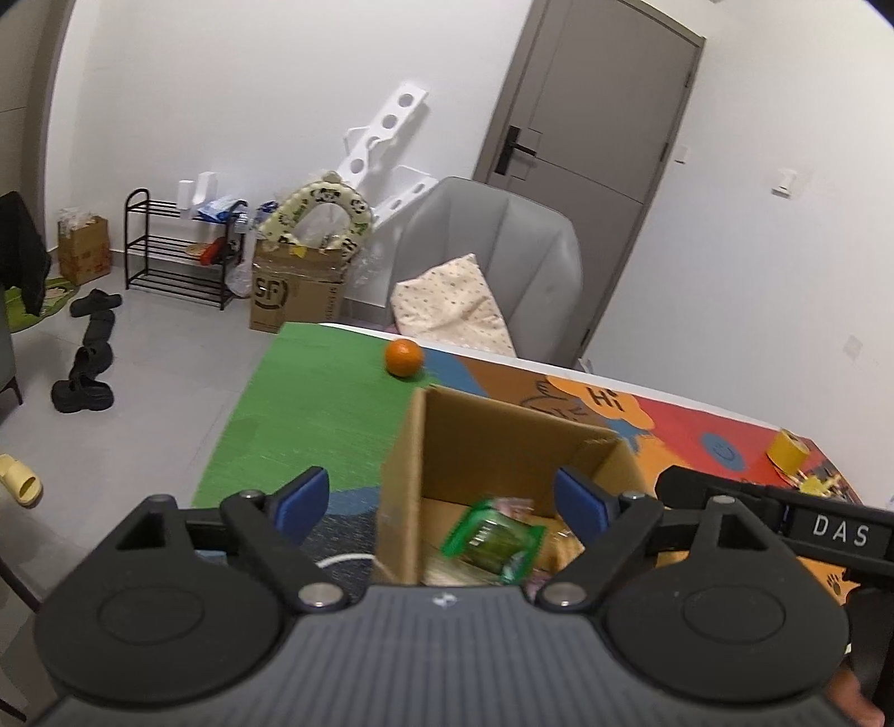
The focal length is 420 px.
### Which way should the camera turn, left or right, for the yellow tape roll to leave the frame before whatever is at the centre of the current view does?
left

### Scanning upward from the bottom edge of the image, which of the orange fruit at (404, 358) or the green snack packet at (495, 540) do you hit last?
the orange fruit

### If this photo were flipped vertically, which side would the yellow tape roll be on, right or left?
right

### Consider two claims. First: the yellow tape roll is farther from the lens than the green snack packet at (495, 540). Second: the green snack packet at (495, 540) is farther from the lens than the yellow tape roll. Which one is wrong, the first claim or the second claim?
the second claim

